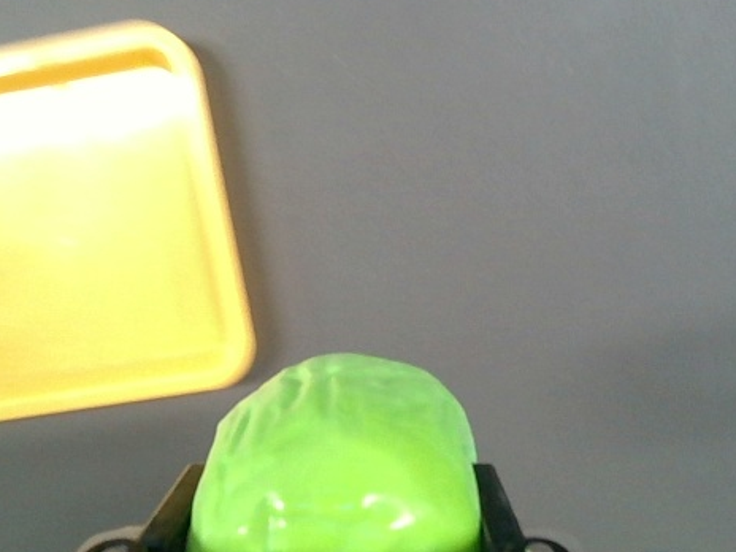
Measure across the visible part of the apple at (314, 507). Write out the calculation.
Physical size ≈ 6.1 cm
Endpoints: (192, 507), (479, 507)
Apparent size = 479 − 192 = 287 px
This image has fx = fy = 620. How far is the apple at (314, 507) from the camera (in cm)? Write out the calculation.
Depth = focal length × physical size / apparent size = 620 × 6.1 / 287 = 13.2 cm
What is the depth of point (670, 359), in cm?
47.1
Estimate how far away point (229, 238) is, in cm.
44.0
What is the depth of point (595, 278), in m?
0.46
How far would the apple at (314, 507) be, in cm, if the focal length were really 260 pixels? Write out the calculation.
Depth = focal length × physical size / apparent size = 260 × 6.1 / 287 = 5.5 cm
